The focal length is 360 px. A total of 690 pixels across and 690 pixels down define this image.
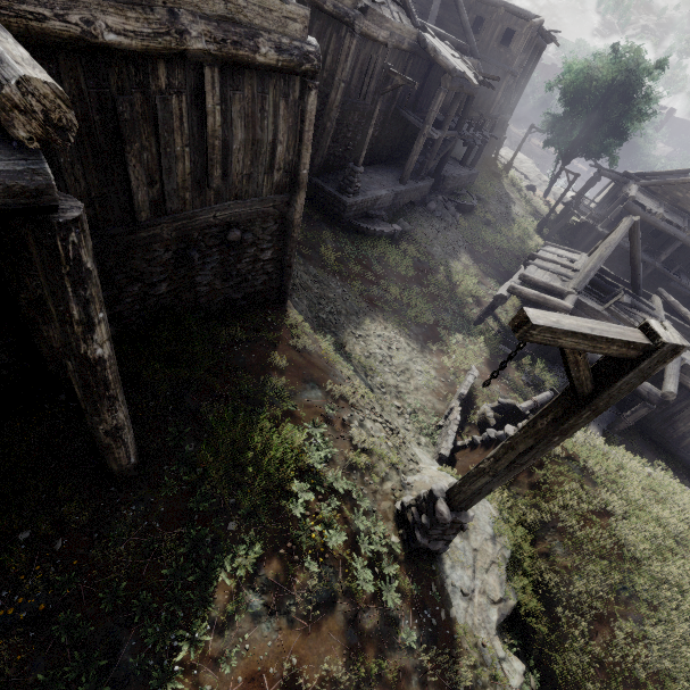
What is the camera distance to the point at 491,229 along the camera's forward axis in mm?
25267

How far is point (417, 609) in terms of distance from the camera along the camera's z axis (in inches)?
208

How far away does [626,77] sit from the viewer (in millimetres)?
31925

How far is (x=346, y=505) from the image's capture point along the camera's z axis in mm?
6054

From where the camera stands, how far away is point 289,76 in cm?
596

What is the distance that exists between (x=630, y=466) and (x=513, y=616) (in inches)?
187

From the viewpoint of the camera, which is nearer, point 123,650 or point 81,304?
point 81,304

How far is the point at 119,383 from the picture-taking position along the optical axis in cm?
421

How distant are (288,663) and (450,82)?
2065cm

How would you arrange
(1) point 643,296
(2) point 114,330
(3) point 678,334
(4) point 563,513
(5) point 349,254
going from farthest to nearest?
(1) point 643,296 > (5) point 349,254 > (4) point 563,513 > (2) point 114,330 > (3) point 678,334

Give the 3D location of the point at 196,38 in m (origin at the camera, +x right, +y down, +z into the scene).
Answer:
(-1.83, -3.77, 4.52)

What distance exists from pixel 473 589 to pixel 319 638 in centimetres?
269

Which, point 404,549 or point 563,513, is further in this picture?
point 563,513

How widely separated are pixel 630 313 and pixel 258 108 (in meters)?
18.5

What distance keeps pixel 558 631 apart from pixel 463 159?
89.3 feet

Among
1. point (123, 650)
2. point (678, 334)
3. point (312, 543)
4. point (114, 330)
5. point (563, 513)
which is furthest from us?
point (563, 513)

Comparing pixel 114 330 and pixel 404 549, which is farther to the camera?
pixel 114 330

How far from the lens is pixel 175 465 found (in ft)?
18.7

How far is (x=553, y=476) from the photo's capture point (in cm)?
784

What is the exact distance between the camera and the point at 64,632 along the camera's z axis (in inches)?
158

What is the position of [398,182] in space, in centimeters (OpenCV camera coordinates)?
(287, -868, 1943)

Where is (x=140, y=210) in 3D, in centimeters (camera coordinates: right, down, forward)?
(-299, -196, 538)

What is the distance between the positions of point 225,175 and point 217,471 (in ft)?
16.0
